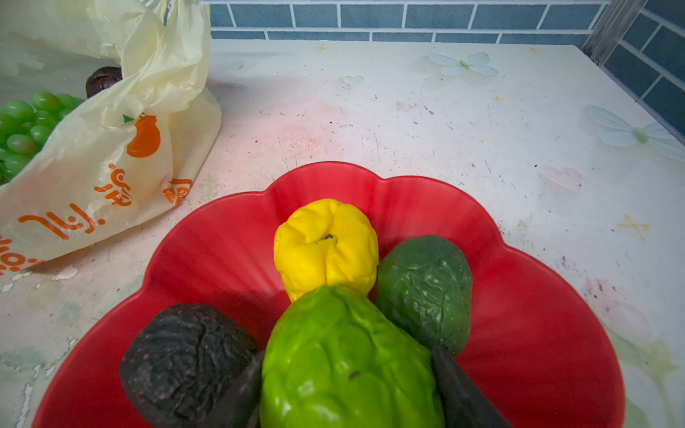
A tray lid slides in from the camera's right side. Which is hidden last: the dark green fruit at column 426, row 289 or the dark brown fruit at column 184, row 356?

The dark brown fruit

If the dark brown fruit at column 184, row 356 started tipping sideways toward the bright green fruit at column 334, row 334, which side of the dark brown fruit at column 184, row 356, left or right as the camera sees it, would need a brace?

Right

